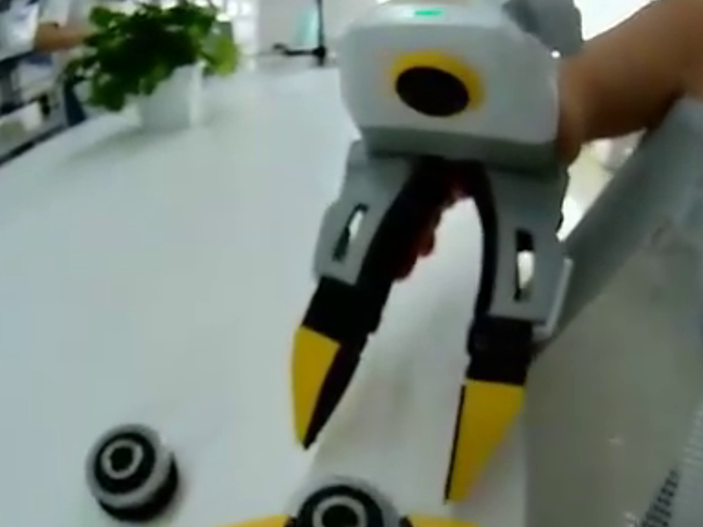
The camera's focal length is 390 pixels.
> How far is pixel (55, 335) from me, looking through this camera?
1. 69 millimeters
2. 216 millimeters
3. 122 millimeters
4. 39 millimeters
2.
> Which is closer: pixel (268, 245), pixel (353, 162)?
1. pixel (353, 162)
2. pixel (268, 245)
1.
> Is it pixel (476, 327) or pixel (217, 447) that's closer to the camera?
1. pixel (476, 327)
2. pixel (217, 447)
1.
